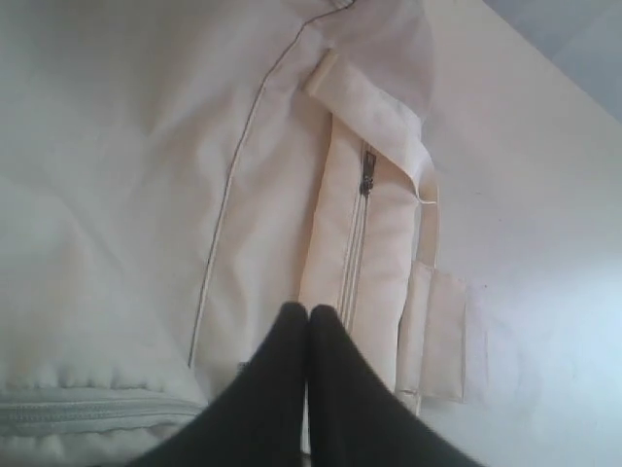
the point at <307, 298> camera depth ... 32 centimeters.
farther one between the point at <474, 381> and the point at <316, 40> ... The point at <474, 381>.
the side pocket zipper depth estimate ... 35 centimeters.
